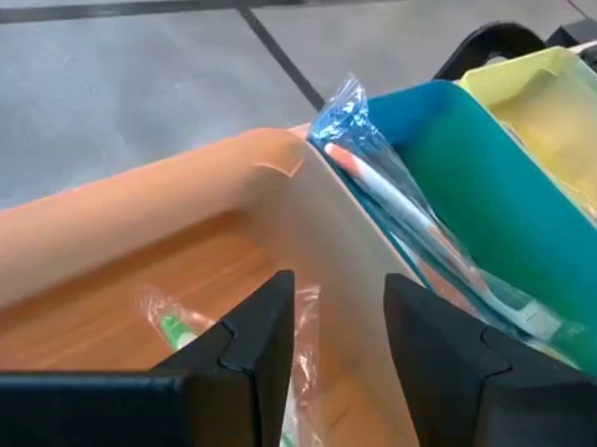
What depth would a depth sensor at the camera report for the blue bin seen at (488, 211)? about 25.0 centimetres
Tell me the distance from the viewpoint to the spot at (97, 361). about 15.4 centimetres
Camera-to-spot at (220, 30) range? about 169.1 centimetres
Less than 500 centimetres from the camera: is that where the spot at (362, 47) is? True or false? true
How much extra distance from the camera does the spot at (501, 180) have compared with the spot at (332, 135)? about 7.2 centimetres
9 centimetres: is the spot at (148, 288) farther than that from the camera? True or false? true
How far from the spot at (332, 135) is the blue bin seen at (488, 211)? about 13.7 centimetres
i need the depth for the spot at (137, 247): about 16.8 centimetres
